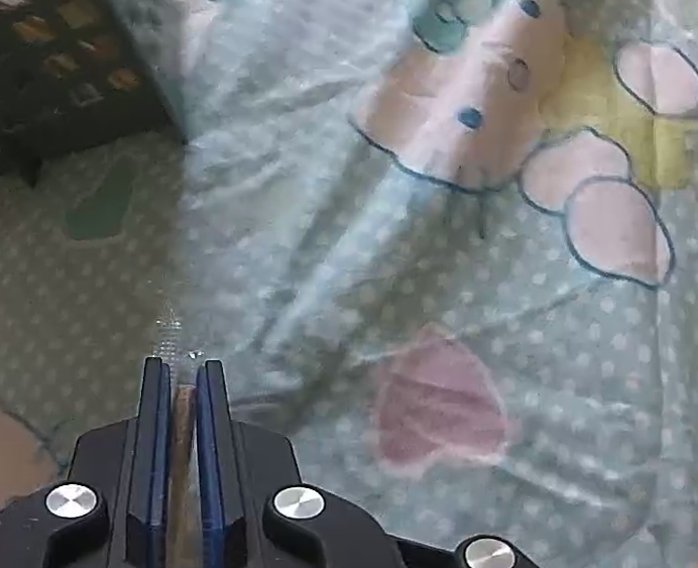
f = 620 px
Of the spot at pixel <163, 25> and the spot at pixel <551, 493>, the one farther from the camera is the spot at pixel <163, 25>.
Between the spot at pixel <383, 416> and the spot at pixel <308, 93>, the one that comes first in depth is the spot at pixel <383, 416>.
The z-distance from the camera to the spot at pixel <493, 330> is 14.1 cm.
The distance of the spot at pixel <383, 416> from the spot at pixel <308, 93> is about 9.8 cm.
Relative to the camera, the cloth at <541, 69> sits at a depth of 16.7 cm.
